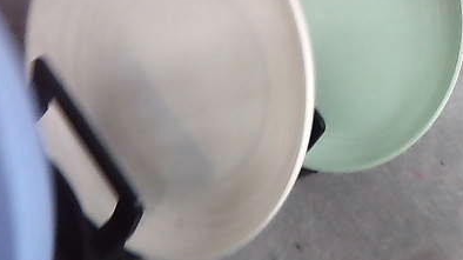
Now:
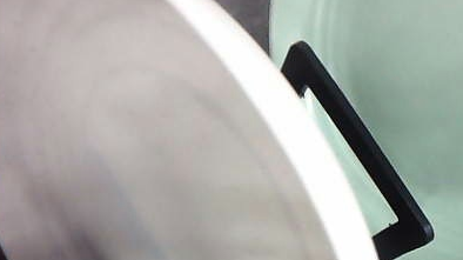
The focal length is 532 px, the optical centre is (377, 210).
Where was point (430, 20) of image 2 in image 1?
[317, 11]
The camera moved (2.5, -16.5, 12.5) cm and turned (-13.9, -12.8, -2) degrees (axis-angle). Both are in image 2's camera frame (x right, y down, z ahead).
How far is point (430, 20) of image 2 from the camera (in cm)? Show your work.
Match in image 1: (317, 11)
Lens distortion: small
Without the rotation = (317, 11) rotated by (13.9, 12.8, 2) degrees = (447, -155)
Shift in y = -155 - 20 = -175 px
Pixels from centre = -155 - 210 = -365 px
Depth = (focal length * move down - pixels from centre * move ahead) / shift = (532 * (-16.5) - (-365) * 12.5) / (-175) = (-8778 - (-4562.5)) / (-175) = -4215.5 / (-175) = 24.1 cm
